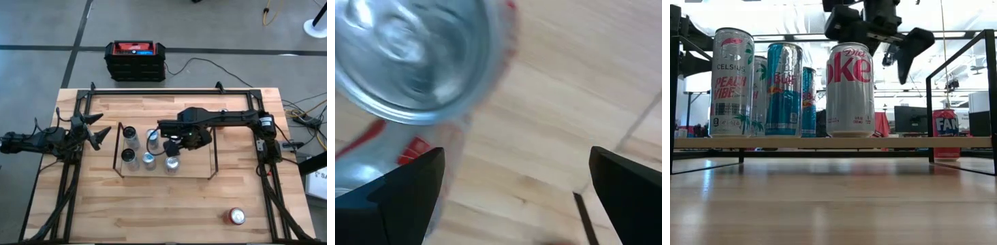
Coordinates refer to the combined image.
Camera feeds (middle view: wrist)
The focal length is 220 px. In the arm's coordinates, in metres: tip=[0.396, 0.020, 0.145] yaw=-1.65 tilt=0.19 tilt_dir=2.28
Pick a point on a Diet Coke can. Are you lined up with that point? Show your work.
Diet Coke can: at (399, 61)
Where the gripper would land: (527, 91)
Gap right in the picture ≈ -0.104 m
Gap up in the picture ≈ 0.027 m
Picture right, in the arm's axes = (cos(yaw), sin(yaw)) = (cos(-1.65), sin(-1.65)) = (-0.079, -0.997)
Picture up, in the arm's axes = (-sin(yaw), cos(yaw)) = (0.997, -0.079)
Move = gap right · picture right + gap up · picture up = -0.104 · (-0.079, -0.997) + 0.027 · (0.997, -0.079) = (0.035, 0.102) m
Goal = tip + move = (0.396, 0.020) + (0.035, 0.102) = (0.431, 0.122) m
Distance to move = √(0.035² + 0.102²) = 0.108 m
Lined up (within 0.02 m)? 0.108 ≥ 0.02, so no
